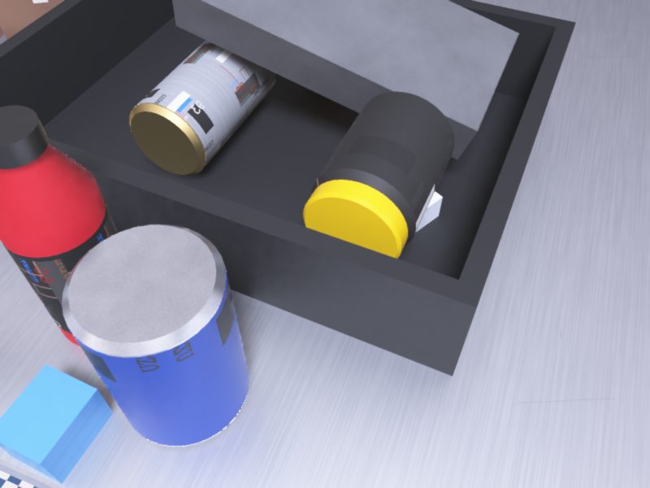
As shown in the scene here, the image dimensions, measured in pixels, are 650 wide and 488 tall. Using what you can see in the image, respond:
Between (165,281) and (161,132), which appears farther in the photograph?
(161,132)

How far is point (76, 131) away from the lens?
0.50 m

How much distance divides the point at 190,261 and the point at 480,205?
0.25m

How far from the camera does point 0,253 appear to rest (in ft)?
1.37

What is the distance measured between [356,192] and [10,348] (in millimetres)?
238

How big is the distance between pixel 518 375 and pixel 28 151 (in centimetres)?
29.4

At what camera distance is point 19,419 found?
0.31 meters

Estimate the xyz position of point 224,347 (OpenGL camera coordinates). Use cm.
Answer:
(-4.9, -5.0, -28.4)

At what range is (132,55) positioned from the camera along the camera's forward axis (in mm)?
570

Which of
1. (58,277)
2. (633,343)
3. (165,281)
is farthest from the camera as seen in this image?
(633,343)

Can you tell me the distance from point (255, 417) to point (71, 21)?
1.212ft

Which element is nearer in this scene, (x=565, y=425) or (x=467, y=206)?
(x=565, y=425)

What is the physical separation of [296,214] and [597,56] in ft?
1.17

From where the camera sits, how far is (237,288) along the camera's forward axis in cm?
39.1

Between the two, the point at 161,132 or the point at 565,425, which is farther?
the point at 161,132

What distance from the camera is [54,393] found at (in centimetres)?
31.6

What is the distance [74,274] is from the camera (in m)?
0.27

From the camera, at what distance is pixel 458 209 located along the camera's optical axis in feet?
1.44

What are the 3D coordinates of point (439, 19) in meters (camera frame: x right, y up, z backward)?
(0.083, 0.161, -0.421)

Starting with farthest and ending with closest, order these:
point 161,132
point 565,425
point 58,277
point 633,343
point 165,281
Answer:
point 161,132, point 633,343, point 565,425, point 58,277, point 165,281

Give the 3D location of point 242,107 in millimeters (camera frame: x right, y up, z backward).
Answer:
(-65, 107, -462)

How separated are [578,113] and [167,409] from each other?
0.42 metres

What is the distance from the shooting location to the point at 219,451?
32.6cm
